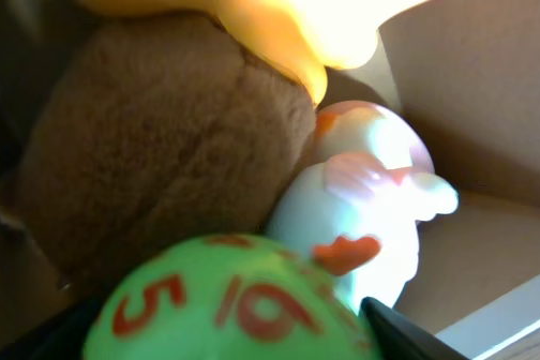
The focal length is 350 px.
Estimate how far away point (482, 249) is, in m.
0.131
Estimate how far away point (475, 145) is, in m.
0.152
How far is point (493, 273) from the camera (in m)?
0.120
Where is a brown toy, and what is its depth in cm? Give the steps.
Pixel: (160, 165)
Opposite edges: (69, 280), (238, 44)
Apparent size = √((238 - 69)² + (280 - 44)²) = 290 px
True size ≈ 8.2 cm
Depth = focal length × true size / apparent size = 350 × 8.2 / 290 = 9.9 cm
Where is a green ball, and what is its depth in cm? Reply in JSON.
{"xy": [224, 316], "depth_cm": 6.4}
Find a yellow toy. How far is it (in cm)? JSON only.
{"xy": [308, 35], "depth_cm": 11.3}
